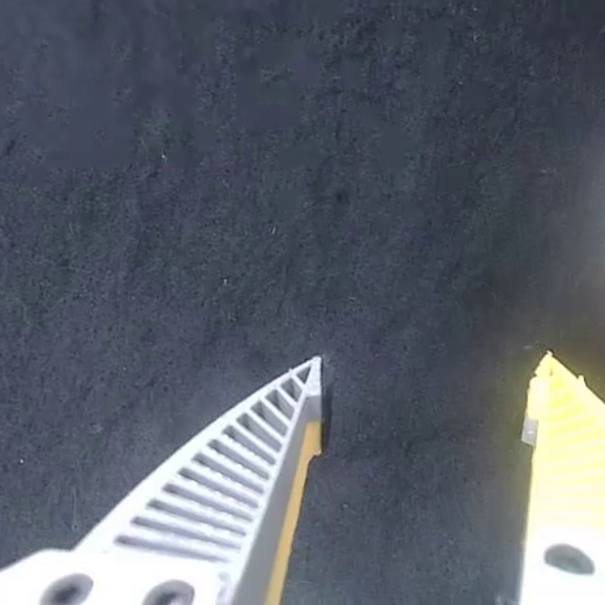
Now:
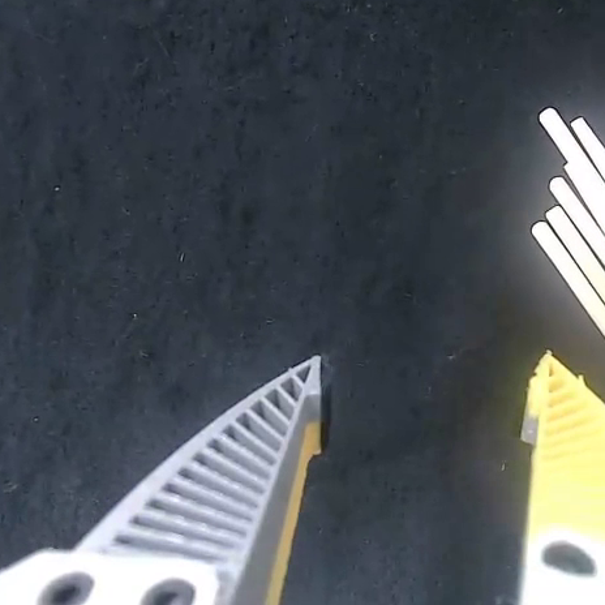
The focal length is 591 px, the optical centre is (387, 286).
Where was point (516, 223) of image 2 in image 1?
[601, 226]
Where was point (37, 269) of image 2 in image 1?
[141, 231]
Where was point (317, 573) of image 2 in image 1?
[379, 539]
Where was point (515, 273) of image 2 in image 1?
[595, 273]
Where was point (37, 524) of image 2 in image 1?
[120, 468]
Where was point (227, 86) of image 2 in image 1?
[332, 76]
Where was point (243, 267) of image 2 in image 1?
[332, 246]
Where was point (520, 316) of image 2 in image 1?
[597, 315]
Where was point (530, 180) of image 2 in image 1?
out of view
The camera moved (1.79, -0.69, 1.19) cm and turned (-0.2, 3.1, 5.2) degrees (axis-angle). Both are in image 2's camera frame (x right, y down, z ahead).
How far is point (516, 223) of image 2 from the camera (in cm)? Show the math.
Match in image 1: (601, 226)
Lens distortion: small
Without the rotation = (601, 226) rotated by (0.2, -3.1, -5.2) degrees = (559, 208)
Disparity in x = 559 - 516 = 43 px
Pixels from centre = 559 - 387 = 172 px
Depth = (focal length * move right - pixels from centre * move ahead) / disparity = (591 * 1.79 - 172 * 1.19) / 43 = (1057.89 - 204.68) / 43 = 853.21 / 43 = 19.8 cm
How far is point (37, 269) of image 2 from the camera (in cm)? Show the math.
Match in image 1: (141, 231)
Lens distortion: small
Without the rotation = (141, 231) rotated by (0.2, -3.1, -5.2) degrees = (98, 252)
Disparity in x = 98 - 37 = 61 px
Pixels from centre = 98 - 387 = -289 px
Depth = (focal length * move right - pixels from centre * move ahead) / disparity = (591 * 1.79 - (-289) * 1.19) / 61 = (1057.89 - (-343.91)) / 61 = 1401.8 / 61 = 23.0 cm
